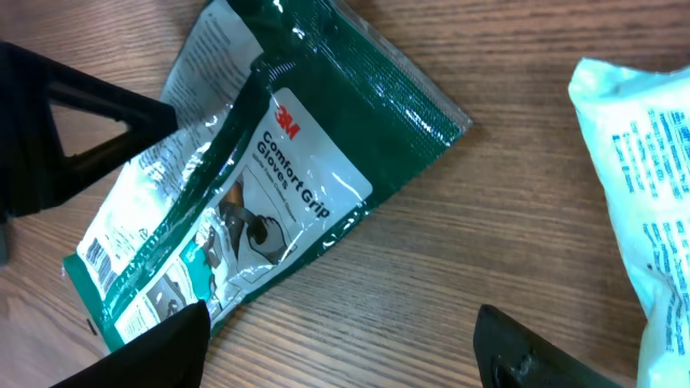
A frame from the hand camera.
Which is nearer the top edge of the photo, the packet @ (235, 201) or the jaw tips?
the packet @ (235, 201)
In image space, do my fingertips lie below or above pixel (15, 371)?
above
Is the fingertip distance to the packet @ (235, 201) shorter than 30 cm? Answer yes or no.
yes
